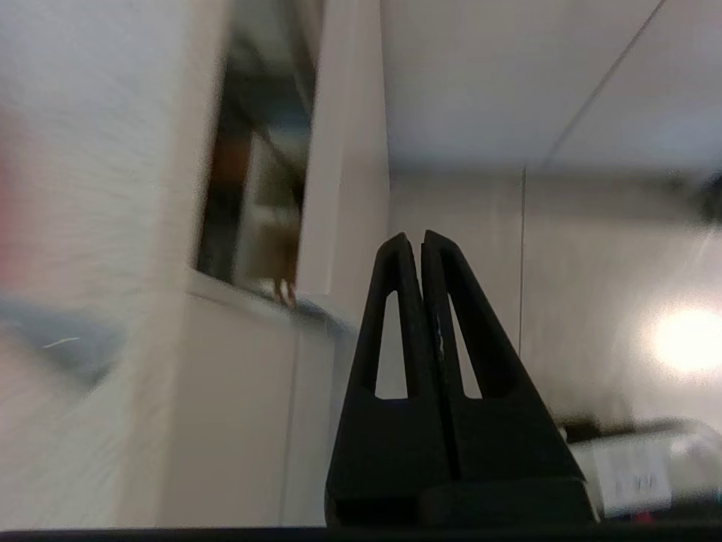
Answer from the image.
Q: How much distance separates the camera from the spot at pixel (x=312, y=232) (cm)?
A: 28.2 cm
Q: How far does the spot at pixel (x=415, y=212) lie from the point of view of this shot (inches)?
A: 42.3 in
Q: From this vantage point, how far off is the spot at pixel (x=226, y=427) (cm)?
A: 40.8 cm
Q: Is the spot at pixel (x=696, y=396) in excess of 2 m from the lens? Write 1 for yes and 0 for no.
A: 0
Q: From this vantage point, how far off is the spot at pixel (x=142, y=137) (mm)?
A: 220 mm
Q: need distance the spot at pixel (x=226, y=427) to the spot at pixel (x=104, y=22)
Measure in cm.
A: 30.1 cm
